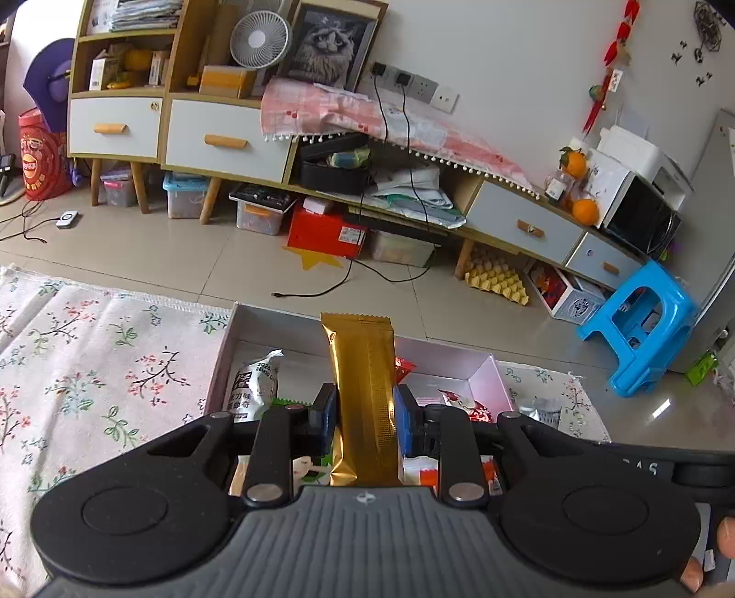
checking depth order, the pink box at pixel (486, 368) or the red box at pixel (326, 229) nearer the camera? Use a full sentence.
Measured from the camera, the closer of the pink box at pixel (486, 368) and the red box at pixel (326, 229) is the pink box.
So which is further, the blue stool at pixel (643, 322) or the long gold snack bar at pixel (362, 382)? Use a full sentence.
As for the blue stool at pixel (643, 322) and the long gold snack bar at pixel (362, 382), the farther away is the blue stool.
